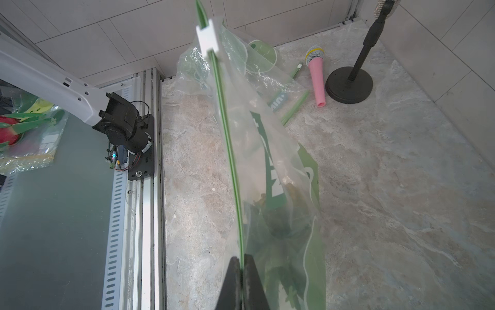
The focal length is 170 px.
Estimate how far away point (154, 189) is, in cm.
46.1
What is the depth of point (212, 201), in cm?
42.5
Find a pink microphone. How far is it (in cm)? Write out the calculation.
Pixel: (317, 77)
Opposite edges: (314, 45), (316, 103)
Size in the image = √((316 − 314)² + (103 − 45)²) = 58 px
Real size ≈ 17.3 cm
Depth = focal length × real size ÷ size in the image = 170 × 17.3 ÷ 58 = 50.7 cm
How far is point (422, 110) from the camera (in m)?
0.433
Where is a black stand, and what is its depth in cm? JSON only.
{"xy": [348, 86], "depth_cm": 47.6}
